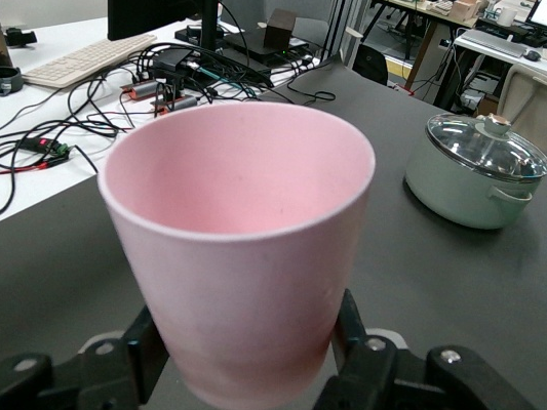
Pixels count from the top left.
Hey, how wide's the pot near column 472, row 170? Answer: Approximately 21.7 cm.
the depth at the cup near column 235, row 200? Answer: Approximately 14.9 cm.
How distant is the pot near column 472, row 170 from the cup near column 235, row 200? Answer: Approximately 65.7 cm.
